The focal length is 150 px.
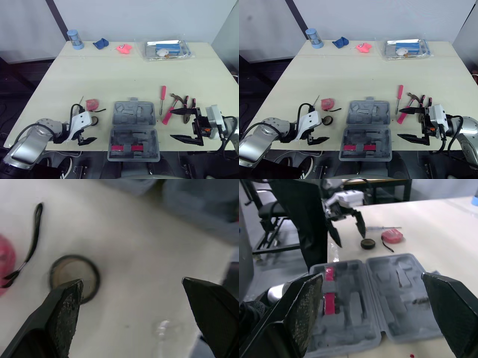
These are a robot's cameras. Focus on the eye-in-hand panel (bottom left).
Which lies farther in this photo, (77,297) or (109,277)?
(109,277)

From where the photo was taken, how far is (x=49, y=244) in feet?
0.429

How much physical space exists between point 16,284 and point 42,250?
1.45 inches

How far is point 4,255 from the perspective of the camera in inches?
4.61

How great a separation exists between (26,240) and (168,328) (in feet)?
0.485

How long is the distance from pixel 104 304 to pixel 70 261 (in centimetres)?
4.9

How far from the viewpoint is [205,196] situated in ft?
0.429

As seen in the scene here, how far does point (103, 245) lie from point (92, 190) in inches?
2.01

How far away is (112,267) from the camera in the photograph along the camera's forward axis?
0.131 metres

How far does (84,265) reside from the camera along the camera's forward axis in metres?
0.131

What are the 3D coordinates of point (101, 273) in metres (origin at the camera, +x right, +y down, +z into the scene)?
(-0.017, 0.004, 0.131)

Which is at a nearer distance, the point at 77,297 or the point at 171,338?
the point at 77,297

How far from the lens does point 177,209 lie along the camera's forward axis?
4.66 inches

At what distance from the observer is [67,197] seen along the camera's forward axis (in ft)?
0.434

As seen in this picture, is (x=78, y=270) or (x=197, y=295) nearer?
(x=197, y=295)

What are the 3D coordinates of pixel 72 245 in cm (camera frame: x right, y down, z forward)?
(-4.2, -2.1, 13.1)

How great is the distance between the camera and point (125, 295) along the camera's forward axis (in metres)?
0.130

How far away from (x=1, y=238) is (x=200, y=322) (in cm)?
16.5

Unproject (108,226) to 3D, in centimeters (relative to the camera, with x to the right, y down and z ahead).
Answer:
(-1.0, -3.8, 13.2)

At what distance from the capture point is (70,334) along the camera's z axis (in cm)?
7.5

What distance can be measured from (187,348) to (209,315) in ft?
0.244
